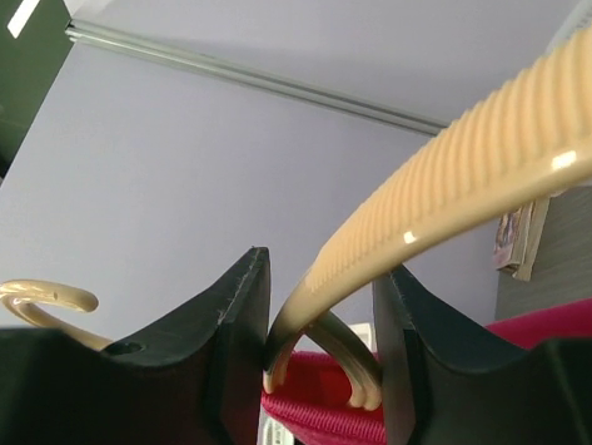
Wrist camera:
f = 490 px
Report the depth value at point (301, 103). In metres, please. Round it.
Looks like 1.00 metres.

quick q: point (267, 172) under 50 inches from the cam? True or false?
true

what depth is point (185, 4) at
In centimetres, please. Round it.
Estimated at 86 centimetres.

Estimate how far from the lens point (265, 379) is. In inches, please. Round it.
Approximately 5 inches.

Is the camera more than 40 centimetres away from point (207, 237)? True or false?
true

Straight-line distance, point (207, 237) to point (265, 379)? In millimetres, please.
788 millimetres or so.

